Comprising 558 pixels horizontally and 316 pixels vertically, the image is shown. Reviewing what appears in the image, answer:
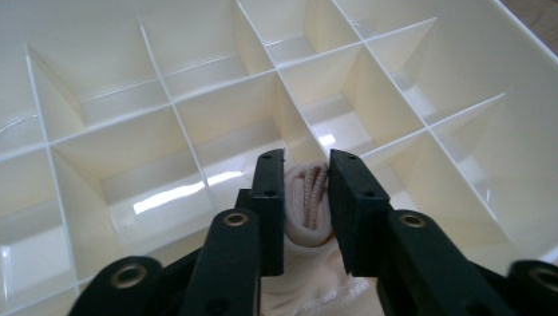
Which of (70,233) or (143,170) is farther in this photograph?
(143,170)

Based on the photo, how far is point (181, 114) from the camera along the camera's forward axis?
151 mm

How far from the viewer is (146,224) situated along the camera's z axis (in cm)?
16.3

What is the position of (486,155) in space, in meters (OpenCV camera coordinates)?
(0.134, -0.001, 0.187)

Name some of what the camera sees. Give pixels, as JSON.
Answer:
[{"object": "rolled pale pink cloth", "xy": [307, 204]}]

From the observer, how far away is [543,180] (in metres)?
0.158

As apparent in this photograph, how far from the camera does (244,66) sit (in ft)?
0.689

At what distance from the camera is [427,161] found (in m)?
0.158

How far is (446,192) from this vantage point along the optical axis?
0.154 metres

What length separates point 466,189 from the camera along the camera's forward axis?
141mm

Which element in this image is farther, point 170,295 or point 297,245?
point 297,245

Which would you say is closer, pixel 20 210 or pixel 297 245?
pixel 297 245

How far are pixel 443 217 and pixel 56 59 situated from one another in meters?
0.235

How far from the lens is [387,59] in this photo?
0.201 metres

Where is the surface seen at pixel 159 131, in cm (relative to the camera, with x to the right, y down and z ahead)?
(-6.4, -1.4, 15.5)

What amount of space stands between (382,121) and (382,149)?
43mm

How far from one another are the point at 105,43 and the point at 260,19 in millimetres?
99
